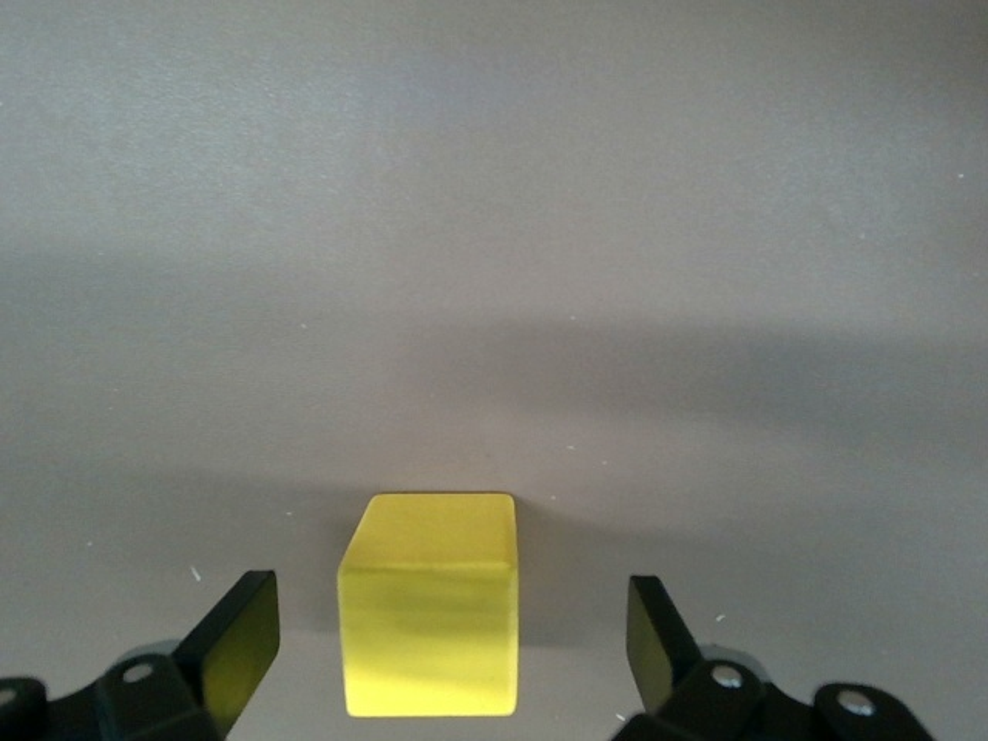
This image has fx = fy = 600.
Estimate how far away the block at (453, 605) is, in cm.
16.4
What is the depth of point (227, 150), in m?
0.185
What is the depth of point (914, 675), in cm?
22.3
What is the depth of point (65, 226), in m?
0.190
